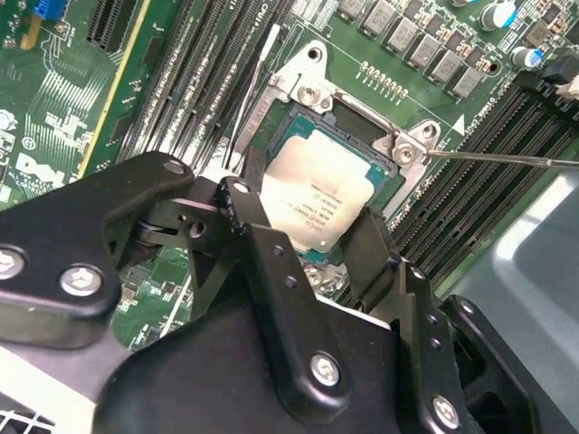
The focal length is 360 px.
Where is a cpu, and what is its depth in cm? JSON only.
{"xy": [322, 189], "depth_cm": 15.0}
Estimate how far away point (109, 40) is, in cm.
12.3
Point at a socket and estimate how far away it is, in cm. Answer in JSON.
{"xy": [358, 117], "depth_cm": 14.3}
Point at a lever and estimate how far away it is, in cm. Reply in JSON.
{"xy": [507, 160], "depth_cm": 11.1}
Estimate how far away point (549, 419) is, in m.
0.083
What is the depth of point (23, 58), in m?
0.133
